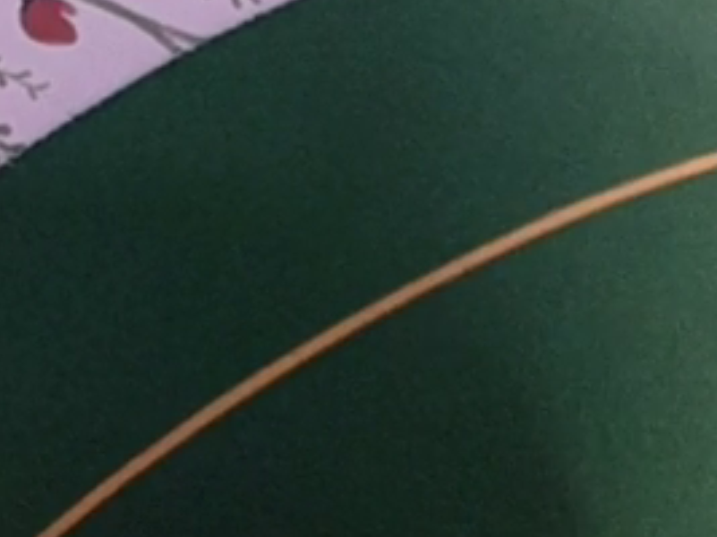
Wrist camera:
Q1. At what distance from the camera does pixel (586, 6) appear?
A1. 4.3 inches

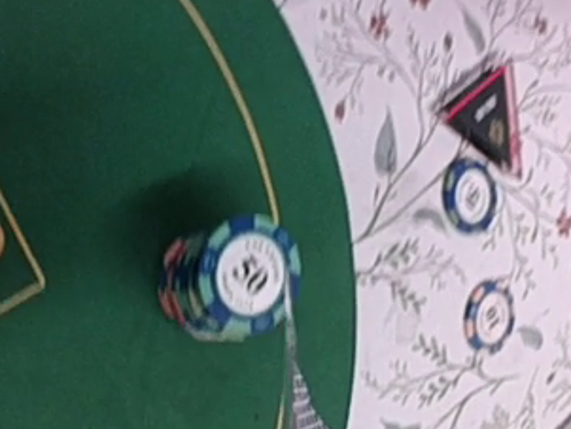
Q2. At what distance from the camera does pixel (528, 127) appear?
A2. 13.9 inches

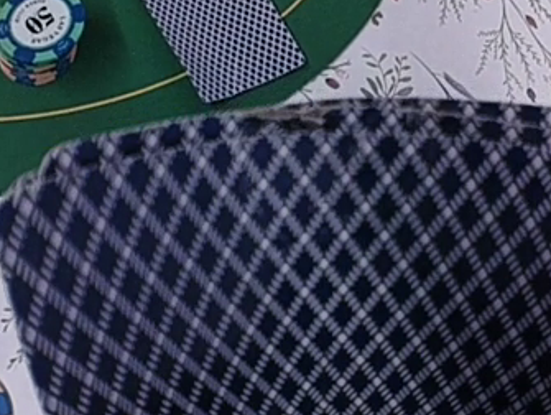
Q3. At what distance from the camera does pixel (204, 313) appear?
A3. 1.9 inches

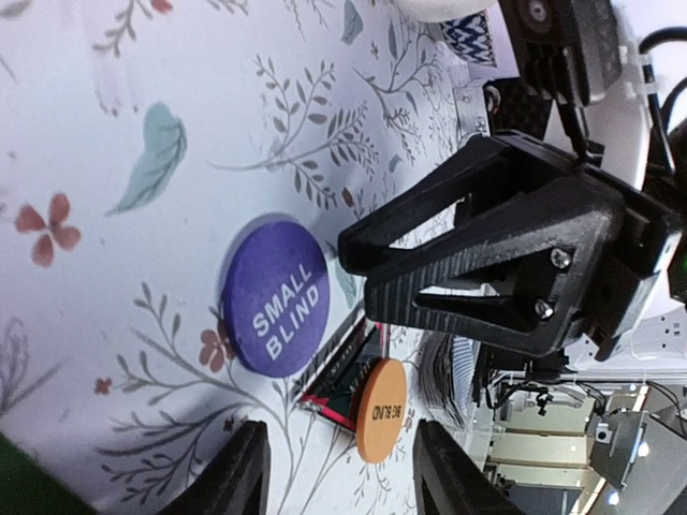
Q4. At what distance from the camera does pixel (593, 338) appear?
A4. 4.6 inches

